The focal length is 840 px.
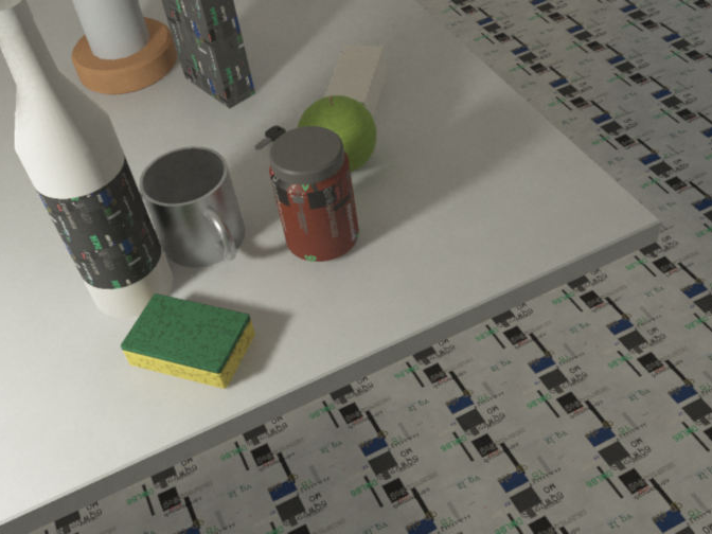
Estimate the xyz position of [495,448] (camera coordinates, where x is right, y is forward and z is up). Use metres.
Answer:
(0.271, 1.637, -0.353)

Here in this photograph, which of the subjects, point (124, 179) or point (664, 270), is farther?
point (664, 270)

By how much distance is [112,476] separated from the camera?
0.67 m

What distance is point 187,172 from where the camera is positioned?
2.697 ft

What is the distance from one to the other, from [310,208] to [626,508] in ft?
3.51

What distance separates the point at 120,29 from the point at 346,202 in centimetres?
41.6

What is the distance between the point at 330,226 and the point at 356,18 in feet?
1.40

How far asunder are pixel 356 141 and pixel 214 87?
9.26 inches

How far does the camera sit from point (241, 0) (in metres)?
1.14

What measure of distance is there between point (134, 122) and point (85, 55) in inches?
4.79

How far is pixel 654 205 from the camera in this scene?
2032mm

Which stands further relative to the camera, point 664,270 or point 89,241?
point 664,270

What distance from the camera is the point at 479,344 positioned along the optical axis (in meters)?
1.81

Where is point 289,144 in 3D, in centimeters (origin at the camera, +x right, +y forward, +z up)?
(-5.8, 73.8, 10.7)

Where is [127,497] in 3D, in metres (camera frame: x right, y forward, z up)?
(-0.448, 1.651, -0.452)

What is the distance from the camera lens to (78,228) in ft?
2.26

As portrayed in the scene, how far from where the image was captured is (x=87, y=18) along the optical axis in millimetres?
972

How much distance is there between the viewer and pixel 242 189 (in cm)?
87.7

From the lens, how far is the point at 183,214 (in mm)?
756

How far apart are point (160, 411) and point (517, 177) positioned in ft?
1.35
